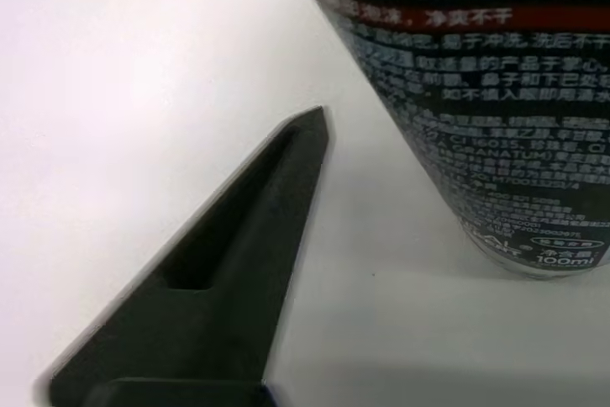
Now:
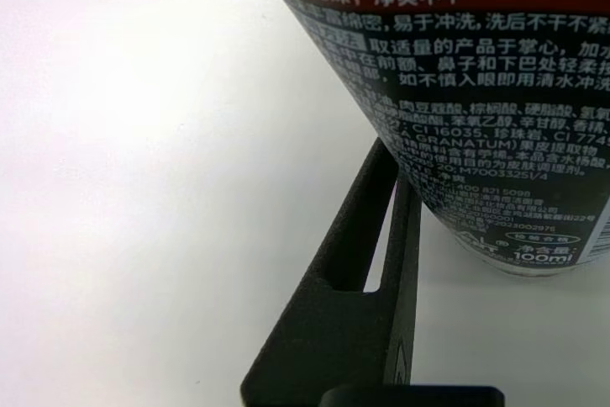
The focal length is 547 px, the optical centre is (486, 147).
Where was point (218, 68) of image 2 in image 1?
[198, 46]
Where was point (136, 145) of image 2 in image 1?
[112, 128]
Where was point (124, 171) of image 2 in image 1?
[99, 156]
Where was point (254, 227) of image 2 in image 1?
hidden
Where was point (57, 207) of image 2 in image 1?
[28, 193]
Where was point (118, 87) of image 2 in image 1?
[93, 66]
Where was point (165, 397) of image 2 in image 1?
hidden
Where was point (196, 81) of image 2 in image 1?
[175, 59]
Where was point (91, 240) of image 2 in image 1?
[63, 229]
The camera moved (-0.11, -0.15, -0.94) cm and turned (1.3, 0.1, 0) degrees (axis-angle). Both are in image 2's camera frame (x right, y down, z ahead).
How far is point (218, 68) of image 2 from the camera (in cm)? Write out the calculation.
Same point in image 1: (198, 46)
Lens distortion: small
With the camera's turn undone = (198, 46) rotated by (-1.3, -0.1, 0) degrees = (198, 59)
Shift in x = 198 − 218 = -20 px
Pixels from centre = 198 − 486 = -288 px
Depth = (focal length × move right − pixels from centre × move ahead) ÷ shift = (547 × (-0.11) − (-288) × (-0.94)) ÷ (-20) = (-60.17 − 270.72) ÷ (-20) = -330.89 ÷ (-20) = 16.5 cm
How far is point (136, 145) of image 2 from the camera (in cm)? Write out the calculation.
Same point in image 1: (112, 128)
Lens distortion: small
With the camera's turn undone = (112, 128) rotated by (-1.3, -0.1, 0) degrees = (111, 140)
Shift in x = 111 − 136 = -25 px
Pixels from centre = 111 − 486 = -375 px
Depth = (focal length × move right − pixels from centre × move ahead) ÷ shift = (547 × (-0.11) − (-375) × (-0.94)) ÷ (-25) = (-60.17 − 352.5) ÷ (-25) = -412.67 ÷ (-25) = 16.5 cm
